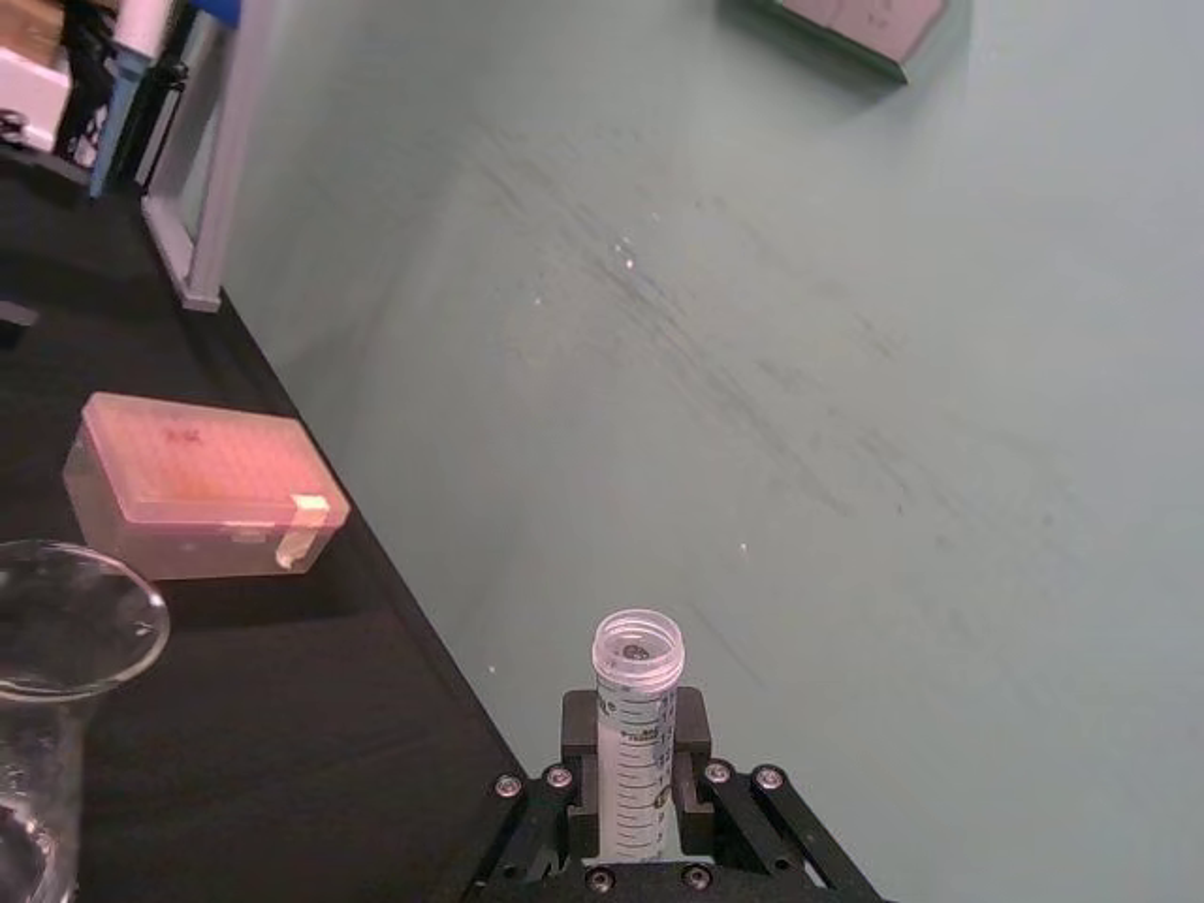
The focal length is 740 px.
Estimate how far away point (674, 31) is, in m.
0.83
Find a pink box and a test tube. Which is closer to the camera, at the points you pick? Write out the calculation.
Pink box: pixel (185, 490), depth ≈ 35.9 cm
Test tube: pixel (636, 644), depth ≈ 14.9 cm
Compare the depths: 14.9 < 35.9
Answer: test tube
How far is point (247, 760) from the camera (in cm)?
32.8
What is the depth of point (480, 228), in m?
0.99
